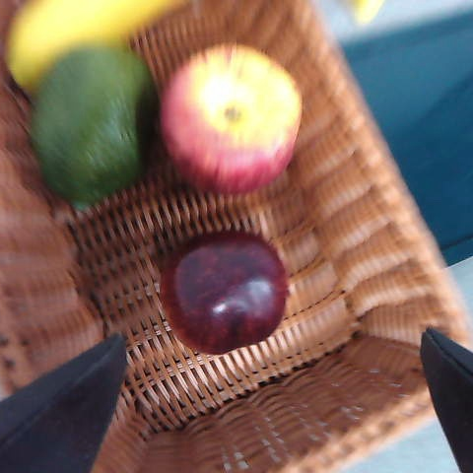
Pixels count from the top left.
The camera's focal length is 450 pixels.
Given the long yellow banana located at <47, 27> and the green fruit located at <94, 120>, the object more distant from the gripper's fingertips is the long yellow banana.
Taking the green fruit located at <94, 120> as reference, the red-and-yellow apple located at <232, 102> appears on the right side in the photo.
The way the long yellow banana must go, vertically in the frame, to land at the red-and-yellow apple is down.
